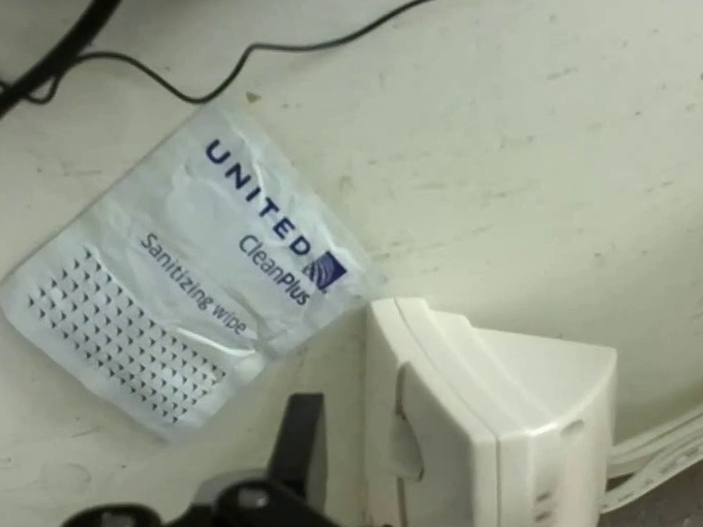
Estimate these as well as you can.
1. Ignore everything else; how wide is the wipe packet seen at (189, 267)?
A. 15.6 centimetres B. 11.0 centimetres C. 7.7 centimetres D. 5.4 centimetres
C. 7.7 centimetres
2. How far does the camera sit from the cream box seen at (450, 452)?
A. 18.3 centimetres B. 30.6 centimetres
A. 18.3 centimetres
